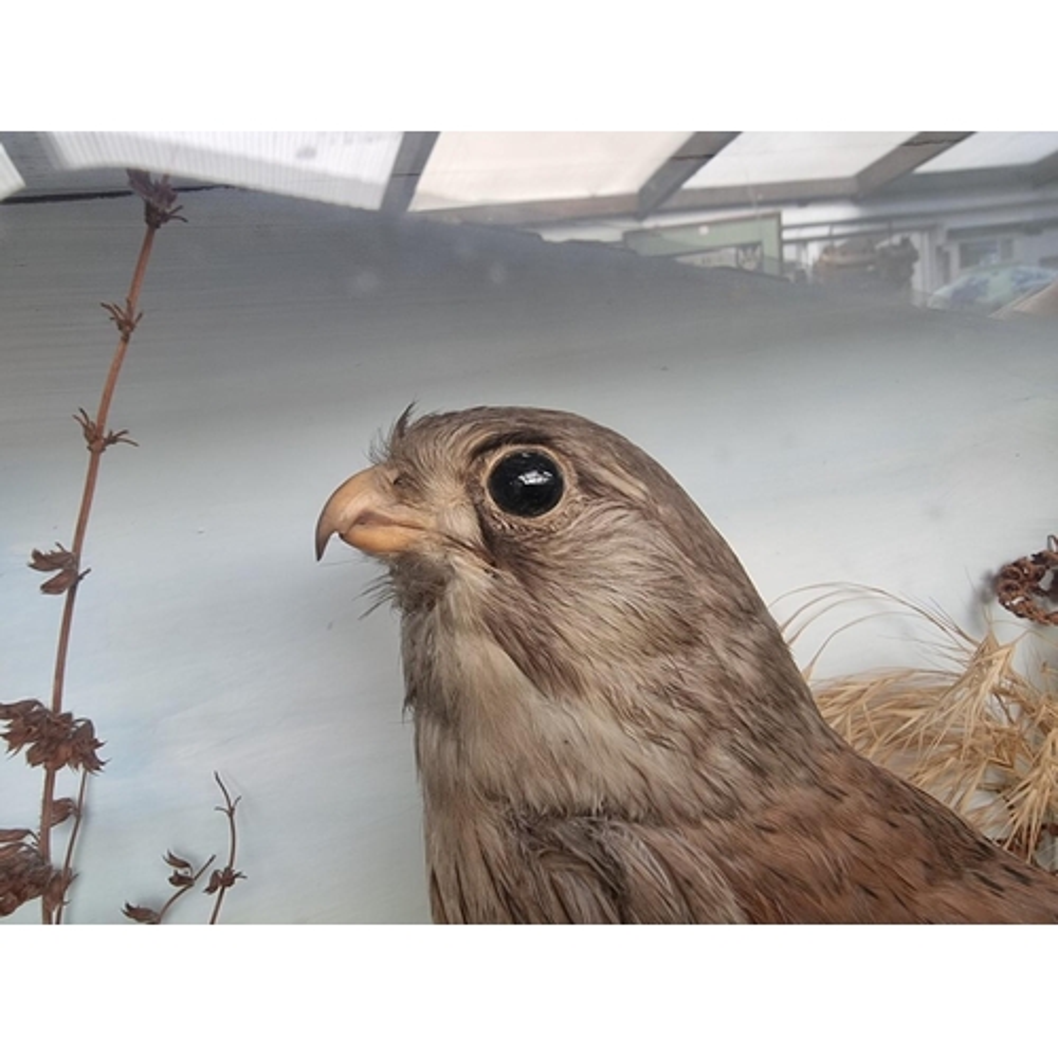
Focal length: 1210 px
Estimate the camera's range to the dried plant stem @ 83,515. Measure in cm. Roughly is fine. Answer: 17 cm.
